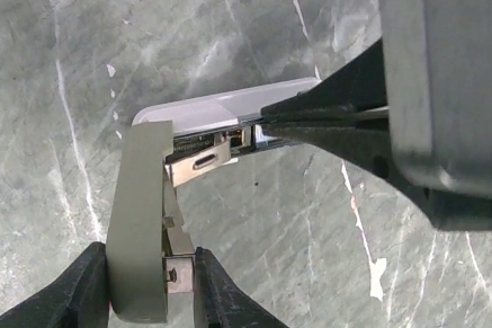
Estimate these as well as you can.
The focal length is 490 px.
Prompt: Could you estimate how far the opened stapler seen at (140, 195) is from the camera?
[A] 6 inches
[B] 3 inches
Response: [A]

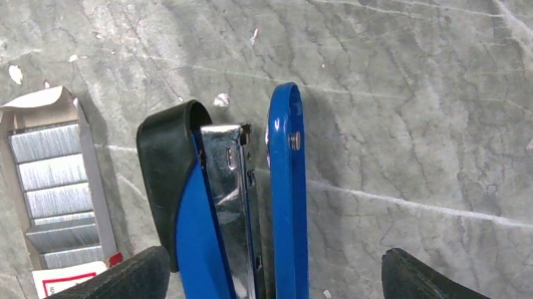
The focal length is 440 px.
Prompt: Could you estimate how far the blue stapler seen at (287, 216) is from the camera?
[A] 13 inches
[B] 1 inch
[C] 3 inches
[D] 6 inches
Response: [D]

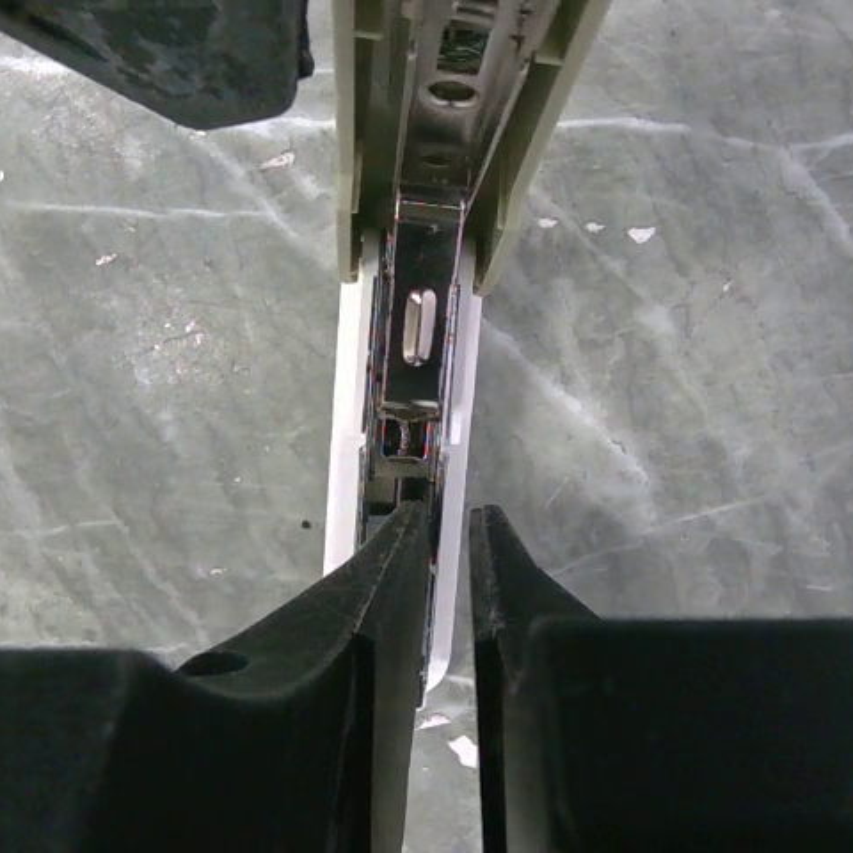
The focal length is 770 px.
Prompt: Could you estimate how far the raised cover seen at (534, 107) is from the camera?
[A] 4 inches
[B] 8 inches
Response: [A]

